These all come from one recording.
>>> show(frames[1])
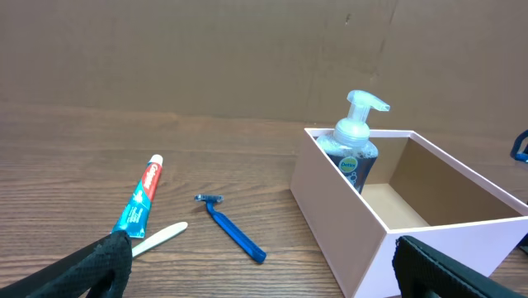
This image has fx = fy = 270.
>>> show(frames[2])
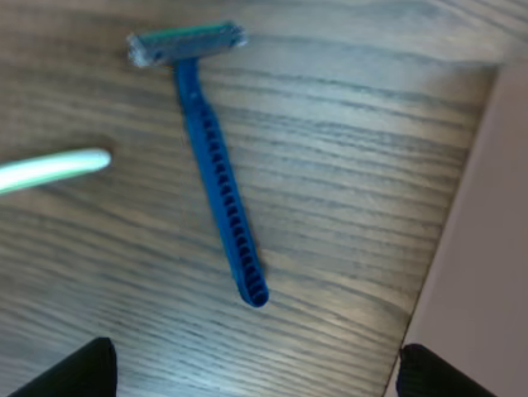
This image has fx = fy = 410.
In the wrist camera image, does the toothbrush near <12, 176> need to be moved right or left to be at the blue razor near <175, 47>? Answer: right
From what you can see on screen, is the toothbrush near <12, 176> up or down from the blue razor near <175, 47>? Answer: down
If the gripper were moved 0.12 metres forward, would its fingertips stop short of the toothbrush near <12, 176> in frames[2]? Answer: no
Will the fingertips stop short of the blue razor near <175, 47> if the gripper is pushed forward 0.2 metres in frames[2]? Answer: no
